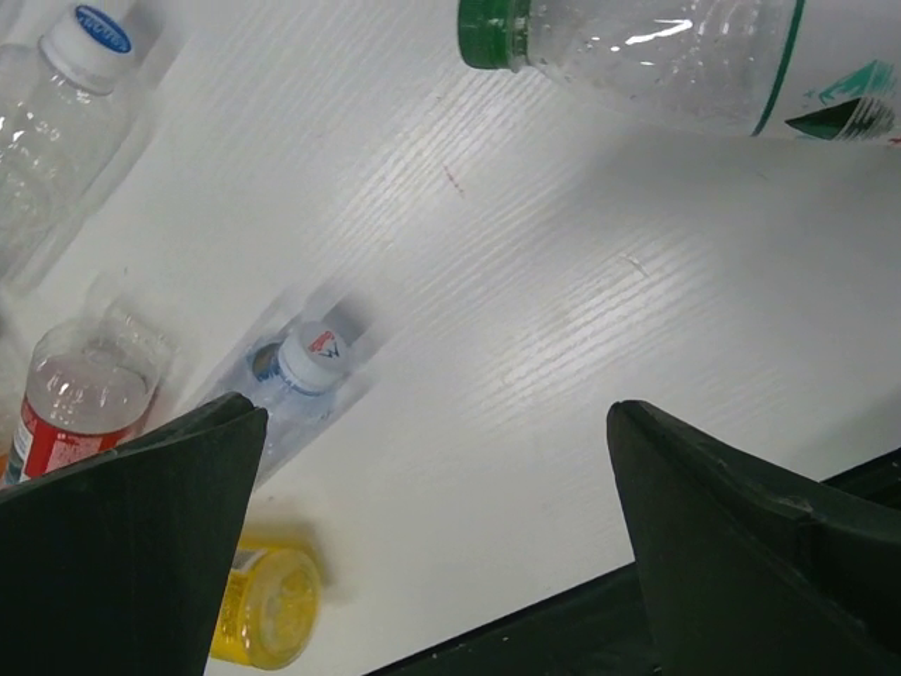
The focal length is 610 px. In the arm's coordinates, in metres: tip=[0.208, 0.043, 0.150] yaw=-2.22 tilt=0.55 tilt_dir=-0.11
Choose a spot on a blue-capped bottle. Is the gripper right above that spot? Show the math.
Blue-capped bottle: pixel (35, 120)
Going straight down, the gripper lands at: (532, 255)
Gap right in the picture ~ -0.227 m
Gap up in the picture ~ 0.055 m
Picture right, in the arm's axes = (cos(yaw), sin(yaw)) = (cos(-2.22), sin(-2.22)) = (-0.605, -0.797)
Picture up, in the arm's axes = (-sin(yaw), cos(yaw)) = (0.797, -0.605)
Move = gap right * picture right + gap up * picture up = -0.227 * (-0.605, -0.797) + 0.055 * (0.797, -0.605) = (0.181, 0.148) m
New position = tip + move = (0.208, 0.043) + (0.181, 0.148) = (0.389, 0.191) m
Length of the move = sqrt(0.181**2 + 0.148**2) = 0.234 m
Lined up (within 0.02 m)? 0.234 >= 0.02, so no
